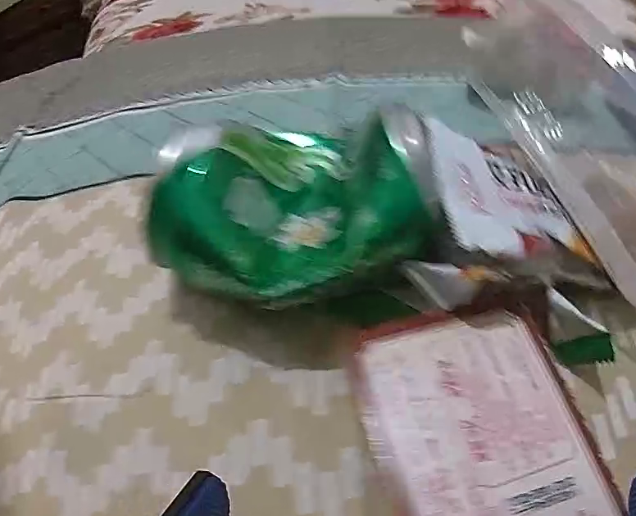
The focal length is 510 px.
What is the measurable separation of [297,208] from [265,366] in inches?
2.24

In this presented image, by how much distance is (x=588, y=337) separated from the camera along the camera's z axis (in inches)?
5.83

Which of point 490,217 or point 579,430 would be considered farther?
point 490,217

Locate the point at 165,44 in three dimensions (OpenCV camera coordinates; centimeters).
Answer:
(-14.6, -19.5, 41.6)

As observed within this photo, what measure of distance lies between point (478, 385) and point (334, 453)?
0.162 feet

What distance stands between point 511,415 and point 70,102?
1.243 feet

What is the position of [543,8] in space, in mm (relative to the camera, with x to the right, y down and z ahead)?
(86, -108, 176)

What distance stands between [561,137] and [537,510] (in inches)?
5.72

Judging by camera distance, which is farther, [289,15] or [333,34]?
[289,15]

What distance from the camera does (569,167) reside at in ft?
0.582

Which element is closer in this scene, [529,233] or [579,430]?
[579,430]

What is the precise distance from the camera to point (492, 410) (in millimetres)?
123

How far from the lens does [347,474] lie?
13.9 cm

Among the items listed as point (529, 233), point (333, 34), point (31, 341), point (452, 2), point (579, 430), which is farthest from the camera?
point (452, 2)

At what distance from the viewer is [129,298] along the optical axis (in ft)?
0.648

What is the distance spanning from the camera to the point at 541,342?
0.444 feet

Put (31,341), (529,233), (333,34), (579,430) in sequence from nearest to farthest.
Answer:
1. (579,430)
2. (529,233)
3. (31,341)
4. (333,34)

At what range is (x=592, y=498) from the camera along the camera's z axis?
102 millimetres

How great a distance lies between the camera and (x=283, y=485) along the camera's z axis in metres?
0.139

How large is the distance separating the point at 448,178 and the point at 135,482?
0.142m

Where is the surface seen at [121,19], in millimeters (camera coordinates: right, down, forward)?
(-357, -418, 758)

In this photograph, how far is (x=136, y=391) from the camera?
6.57 inches

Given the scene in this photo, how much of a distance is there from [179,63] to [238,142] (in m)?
0.243
